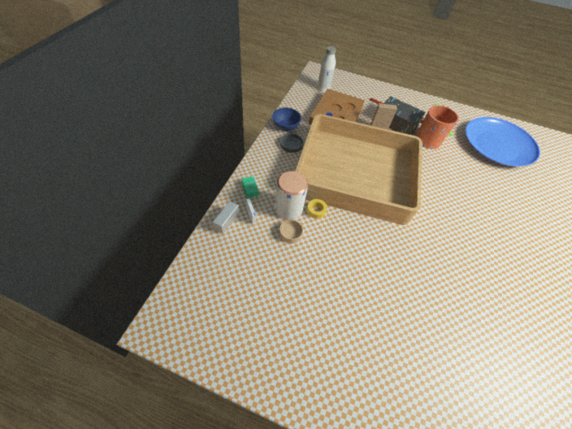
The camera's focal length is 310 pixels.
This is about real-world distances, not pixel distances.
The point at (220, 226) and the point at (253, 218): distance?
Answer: 0.082 m
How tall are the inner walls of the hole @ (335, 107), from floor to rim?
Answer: 0.006 m
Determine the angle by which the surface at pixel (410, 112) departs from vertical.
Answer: 90 deg
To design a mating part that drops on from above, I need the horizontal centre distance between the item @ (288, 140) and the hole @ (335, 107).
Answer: 0.215 m
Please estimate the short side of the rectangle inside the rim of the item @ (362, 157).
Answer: 0.270 m
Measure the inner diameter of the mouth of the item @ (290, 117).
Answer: 0.087 m
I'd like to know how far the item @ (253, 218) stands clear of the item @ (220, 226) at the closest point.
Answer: 0.023 m
